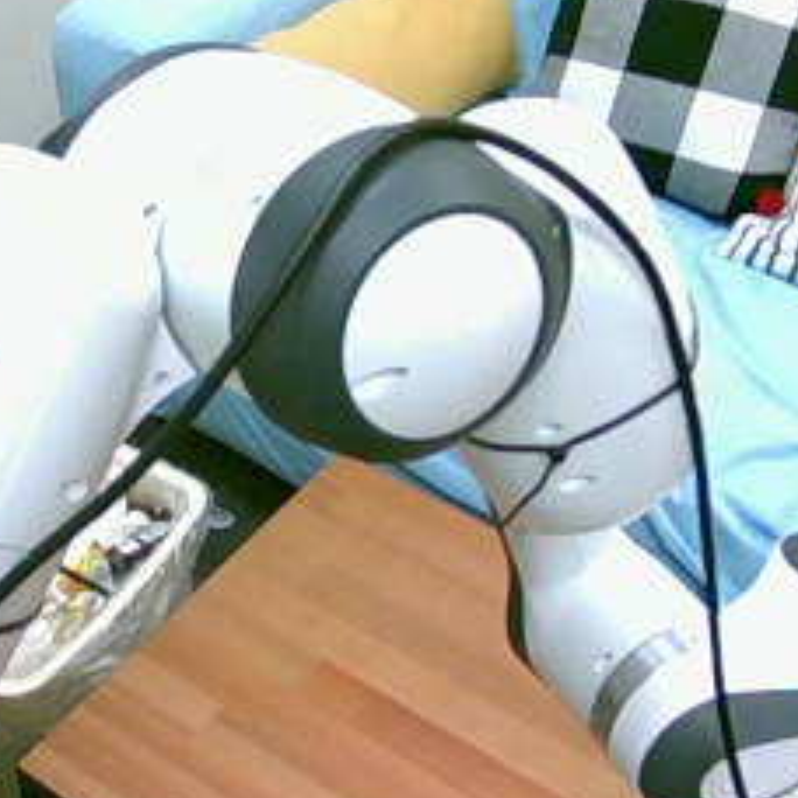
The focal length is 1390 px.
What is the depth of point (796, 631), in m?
0.699
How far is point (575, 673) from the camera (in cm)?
74.6
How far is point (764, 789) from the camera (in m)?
0.699
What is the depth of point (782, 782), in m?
0.702
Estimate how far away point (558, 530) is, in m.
0.582
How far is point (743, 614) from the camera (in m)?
0.713
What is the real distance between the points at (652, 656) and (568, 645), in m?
0.050
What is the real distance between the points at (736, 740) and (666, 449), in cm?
21.9
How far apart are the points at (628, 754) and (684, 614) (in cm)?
8.0
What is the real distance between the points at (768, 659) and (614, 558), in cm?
10.2
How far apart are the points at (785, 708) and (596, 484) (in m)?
0.223
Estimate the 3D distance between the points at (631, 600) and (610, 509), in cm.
21.2
